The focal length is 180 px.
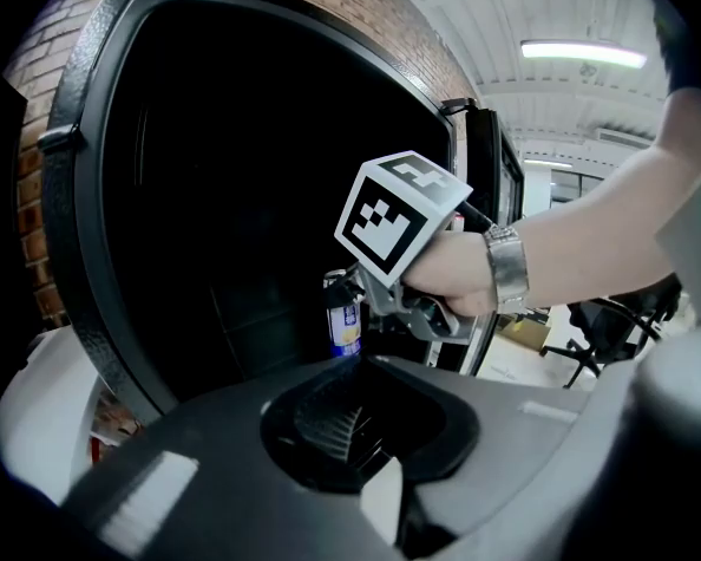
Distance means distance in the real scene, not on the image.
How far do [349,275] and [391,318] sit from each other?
19.8cm

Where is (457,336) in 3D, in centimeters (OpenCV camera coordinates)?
(9.8, 5.2, 14.7)

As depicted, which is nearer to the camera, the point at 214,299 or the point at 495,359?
the point at 214,299

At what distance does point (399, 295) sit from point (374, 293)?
0.071 ft

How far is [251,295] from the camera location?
1.234ft

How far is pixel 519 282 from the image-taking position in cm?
9.3

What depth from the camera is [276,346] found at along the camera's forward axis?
0.445 meters

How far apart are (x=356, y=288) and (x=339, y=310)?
0.072 m

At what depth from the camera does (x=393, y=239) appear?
0.349 ft

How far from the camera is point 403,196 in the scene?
92mm

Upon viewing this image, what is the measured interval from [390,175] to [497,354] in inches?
57.11

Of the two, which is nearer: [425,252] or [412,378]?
[412,378]

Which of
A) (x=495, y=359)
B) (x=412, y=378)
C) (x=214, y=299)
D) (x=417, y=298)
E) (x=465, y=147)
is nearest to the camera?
(x=412, y=378)

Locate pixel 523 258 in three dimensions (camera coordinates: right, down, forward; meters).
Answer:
(0.114, -0.014, 0.089)

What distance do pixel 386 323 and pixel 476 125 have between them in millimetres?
347

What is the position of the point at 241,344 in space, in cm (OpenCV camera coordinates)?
(-26.0, 15.3, 38.0)

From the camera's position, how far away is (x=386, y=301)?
137 mm

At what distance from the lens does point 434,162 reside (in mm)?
205

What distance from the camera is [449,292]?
117 millimetres

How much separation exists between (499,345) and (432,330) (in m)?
1.439

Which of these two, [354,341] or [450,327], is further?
[354,341]

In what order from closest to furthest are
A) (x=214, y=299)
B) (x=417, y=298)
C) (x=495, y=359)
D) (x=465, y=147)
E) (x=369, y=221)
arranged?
(x=369, y=221) → (x=417, y=298) → (x=465, y=147) → (x=214, y=299) → (x=495, y=359)

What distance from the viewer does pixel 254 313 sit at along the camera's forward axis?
388mm
